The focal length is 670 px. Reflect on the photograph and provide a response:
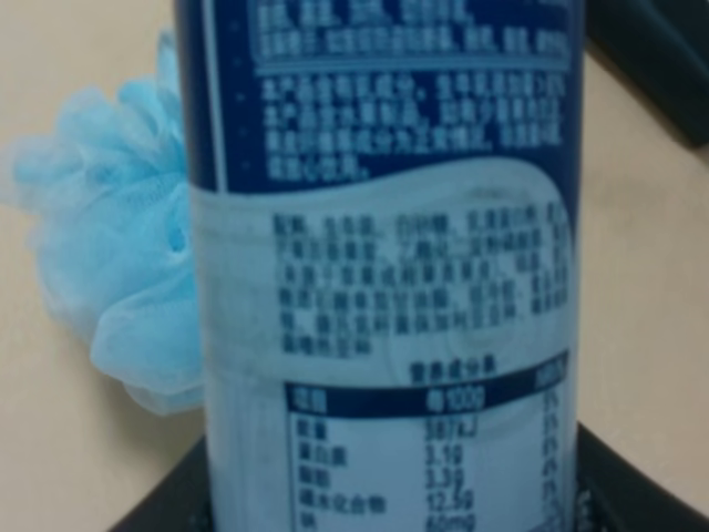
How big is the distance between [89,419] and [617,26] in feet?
1.087

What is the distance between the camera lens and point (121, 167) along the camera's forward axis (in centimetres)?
18.9

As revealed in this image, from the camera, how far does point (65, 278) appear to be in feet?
0.654

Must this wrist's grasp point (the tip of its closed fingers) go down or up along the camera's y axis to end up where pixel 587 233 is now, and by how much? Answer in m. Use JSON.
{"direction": "up", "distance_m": 0.050}

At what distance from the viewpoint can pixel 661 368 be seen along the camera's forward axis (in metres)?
0.317

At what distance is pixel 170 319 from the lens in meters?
0.188

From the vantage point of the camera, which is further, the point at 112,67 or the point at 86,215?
the point at 112,67

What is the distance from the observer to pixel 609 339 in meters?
0.320

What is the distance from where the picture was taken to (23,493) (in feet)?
0.838

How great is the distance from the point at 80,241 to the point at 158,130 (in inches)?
1.59

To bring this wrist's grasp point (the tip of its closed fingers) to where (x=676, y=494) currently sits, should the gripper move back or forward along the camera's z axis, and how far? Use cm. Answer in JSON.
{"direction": "back", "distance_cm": 2.1}

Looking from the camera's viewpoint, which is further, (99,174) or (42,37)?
(42,37)

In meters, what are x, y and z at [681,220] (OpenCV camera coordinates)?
(0.172, -0.026, 0.351)

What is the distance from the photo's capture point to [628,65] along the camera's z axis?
371mm

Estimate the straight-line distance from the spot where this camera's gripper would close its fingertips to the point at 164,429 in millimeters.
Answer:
184

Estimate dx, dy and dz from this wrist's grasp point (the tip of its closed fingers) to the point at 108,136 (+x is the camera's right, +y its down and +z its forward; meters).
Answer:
(-0.074, -0.068, 0.071)

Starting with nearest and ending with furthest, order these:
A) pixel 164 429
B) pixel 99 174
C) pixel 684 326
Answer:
1. pixel 99 174
2. pixel 164 429
3. pixel 684 326

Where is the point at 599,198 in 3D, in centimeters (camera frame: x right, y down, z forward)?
(12.9, -3.7, 35.1)

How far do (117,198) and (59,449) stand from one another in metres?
0.129

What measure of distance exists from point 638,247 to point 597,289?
0.111 ft

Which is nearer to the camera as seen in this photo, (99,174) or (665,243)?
(99,174)

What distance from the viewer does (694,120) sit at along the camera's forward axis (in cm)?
35.2

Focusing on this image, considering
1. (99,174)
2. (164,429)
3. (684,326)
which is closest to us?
(99,174)

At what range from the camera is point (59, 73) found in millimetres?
335

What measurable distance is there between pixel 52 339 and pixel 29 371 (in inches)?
0.61

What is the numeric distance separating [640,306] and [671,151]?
0.097 m

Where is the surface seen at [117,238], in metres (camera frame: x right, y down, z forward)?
(-0.065, -0.009, 0.188)
